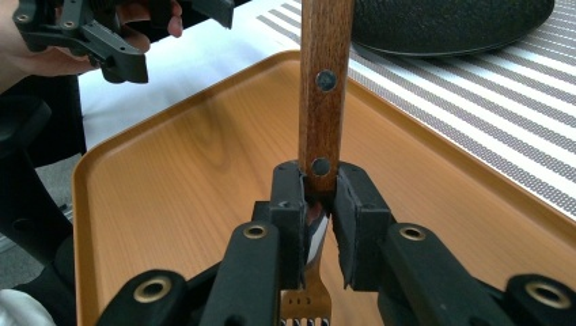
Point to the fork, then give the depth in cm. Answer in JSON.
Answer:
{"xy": [325, 82], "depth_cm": 8.0}

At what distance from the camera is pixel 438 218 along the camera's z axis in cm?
18.5

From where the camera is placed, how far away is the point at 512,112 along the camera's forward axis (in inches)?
9.07

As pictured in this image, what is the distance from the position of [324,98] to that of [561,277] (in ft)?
0.552

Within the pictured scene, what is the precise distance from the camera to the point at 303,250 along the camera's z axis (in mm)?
76

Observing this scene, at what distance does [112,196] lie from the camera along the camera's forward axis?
0.855ft

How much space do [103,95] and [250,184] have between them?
0.933ft

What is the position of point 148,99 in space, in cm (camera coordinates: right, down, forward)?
(-16.9, -7.8, 35.9)

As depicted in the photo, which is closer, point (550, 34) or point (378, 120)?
point (378, 120)

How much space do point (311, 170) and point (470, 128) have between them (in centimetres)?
19.9

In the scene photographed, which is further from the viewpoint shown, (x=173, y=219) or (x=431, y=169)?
(x=173, y=219)

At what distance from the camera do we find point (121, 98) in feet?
1.228

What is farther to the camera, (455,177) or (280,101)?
(280,101)

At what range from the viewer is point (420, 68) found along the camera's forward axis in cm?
28.7

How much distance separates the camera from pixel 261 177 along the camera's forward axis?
238 mm

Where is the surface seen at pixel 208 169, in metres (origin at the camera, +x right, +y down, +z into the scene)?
(-0.068, 0.005, 0.256)

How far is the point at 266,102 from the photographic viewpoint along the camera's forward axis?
29.9cm

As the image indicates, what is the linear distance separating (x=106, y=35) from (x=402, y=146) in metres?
0.216
